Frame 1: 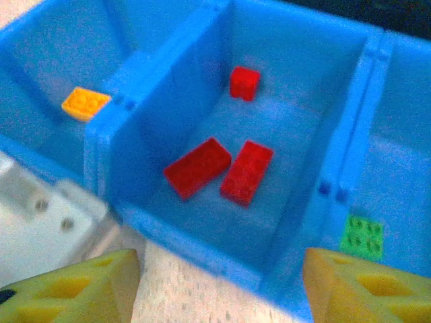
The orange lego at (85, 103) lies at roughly 307 mm from the camera.
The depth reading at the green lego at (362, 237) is 229 mm.
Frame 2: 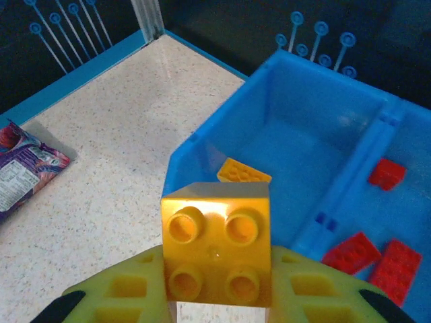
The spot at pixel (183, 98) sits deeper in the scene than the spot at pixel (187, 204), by 381 mm.
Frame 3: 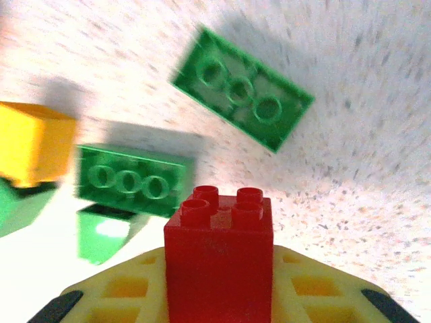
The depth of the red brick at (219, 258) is 69 mm.
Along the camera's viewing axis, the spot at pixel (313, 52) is 137 mm out.
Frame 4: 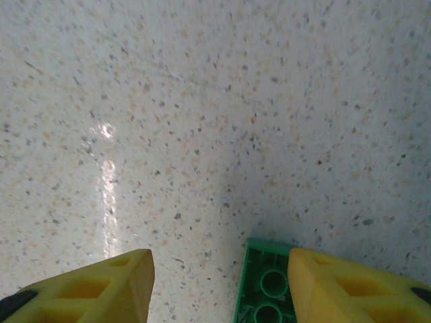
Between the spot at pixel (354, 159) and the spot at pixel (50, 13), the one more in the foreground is the spot at pixel (354, 159).
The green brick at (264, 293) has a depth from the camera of 127 mm.
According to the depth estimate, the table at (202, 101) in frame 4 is 156 mm from the camera.
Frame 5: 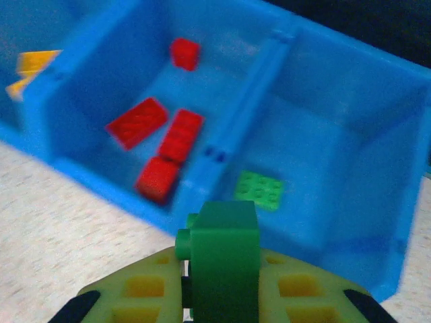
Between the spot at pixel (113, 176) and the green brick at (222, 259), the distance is 258 mm.
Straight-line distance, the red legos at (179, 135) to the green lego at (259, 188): 107 mm.
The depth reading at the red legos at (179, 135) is 302 mm.
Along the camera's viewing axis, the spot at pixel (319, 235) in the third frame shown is 151 mm out.
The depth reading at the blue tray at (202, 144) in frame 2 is 282 mm.
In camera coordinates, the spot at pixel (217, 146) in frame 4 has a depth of 153 mm.
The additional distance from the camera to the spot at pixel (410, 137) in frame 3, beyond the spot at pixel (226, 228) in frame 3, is 65 mm.
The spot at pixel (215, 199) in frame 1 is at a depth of 268 mm.
